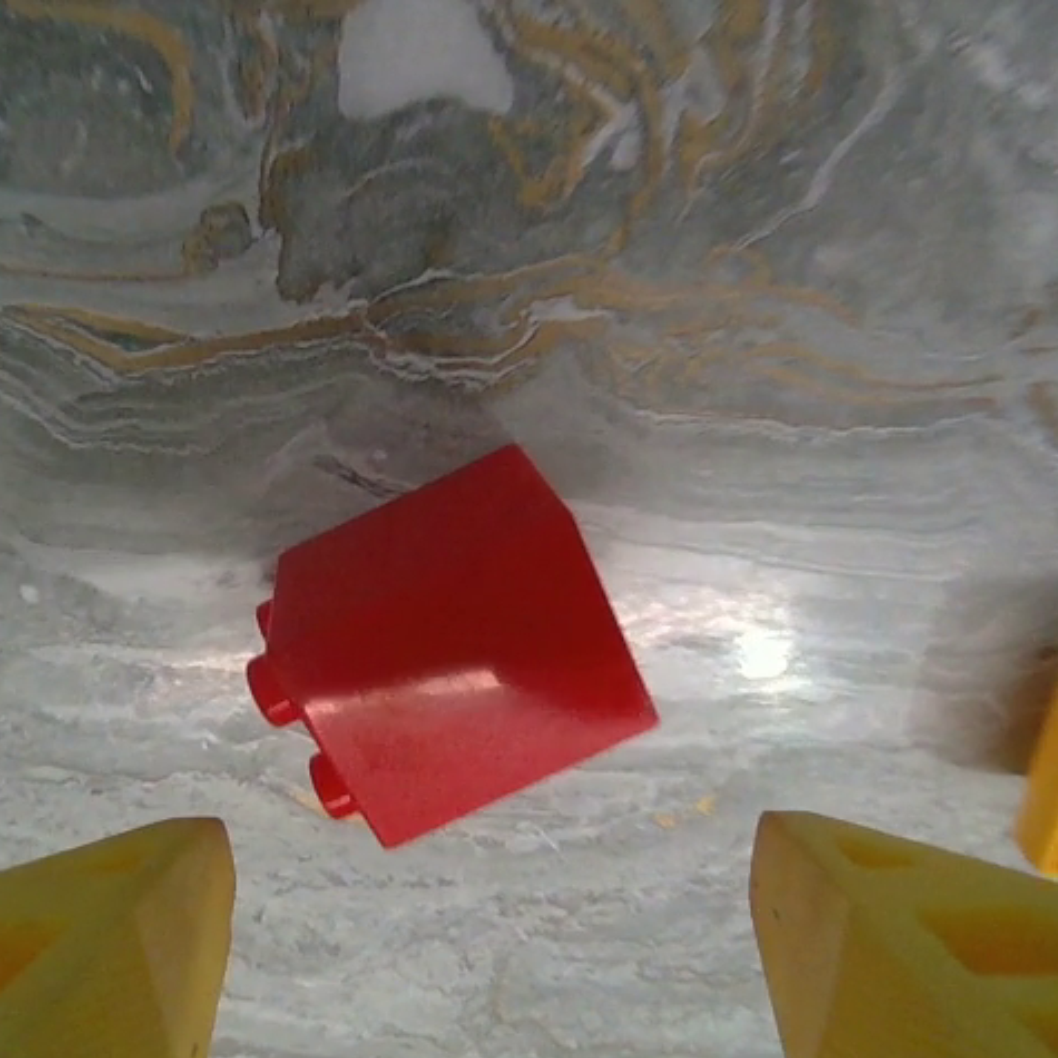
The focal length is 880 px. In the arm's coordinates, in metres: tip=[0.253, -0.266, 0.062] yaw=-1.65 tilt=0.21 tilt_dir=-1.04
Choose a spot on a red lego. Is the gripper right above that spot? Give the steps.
Red lego: pixel (455, 647)
Going straight down, the gripper lands at: (467, 783)
Error right in the picture ≈ -0.001 m
Error up in the picture ≈ 0.019 m
Picture right, in the arm's axes = (cos(yaw), sin(yaw)) = (cos(-1.65), sin(-1.65)) = (-0.079, -0.997)
Picture up, in the arm's axes = (-sin(yaw), cos(yaw)) = (0.997, -0.079)
Move = error right · picture right + error up · picture up = -0.001 · (-0.079, -0.997) + 0.019 · (0.997, -0.079) = (0.019, -0.001) m
Goal = tip + move = (0.253, -0.266) + (0.019, -0.001) = (0.272, -0.267) m
Length of the move = √(0.019² + (-0.001)²) = 0.019 m
Lined up (within 0.02 m)? 0.019 < 0.02, so yes
